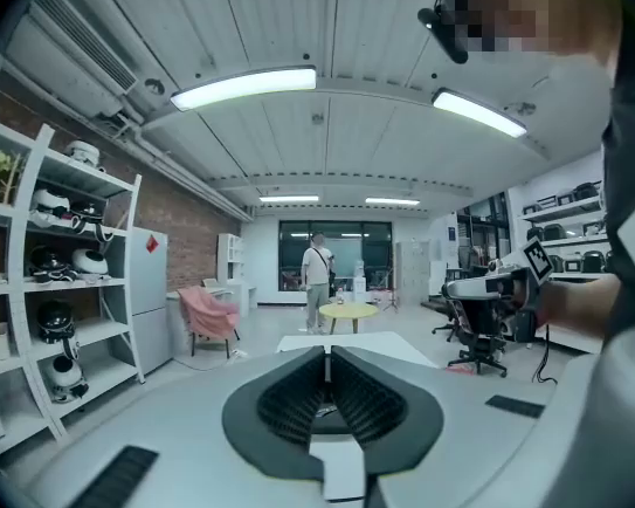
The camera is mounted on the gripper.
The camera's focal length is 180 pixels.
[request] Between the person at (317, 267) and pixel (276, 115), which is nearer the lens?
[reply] Should be pixel (276, 115).
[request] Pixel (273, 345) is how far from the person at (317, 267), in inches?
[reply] approx 56.6 in
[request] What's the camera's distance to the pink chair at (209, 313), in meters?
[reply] It's 1.977 m away.
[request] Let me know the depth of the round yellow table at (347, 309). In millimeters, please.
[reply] Estimated at 1801 mm.
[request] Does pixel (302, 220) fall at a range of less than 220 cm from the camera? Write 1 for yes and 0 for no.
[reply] 0
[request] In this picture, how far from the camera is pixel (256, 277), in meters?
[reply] About 5.151 m.
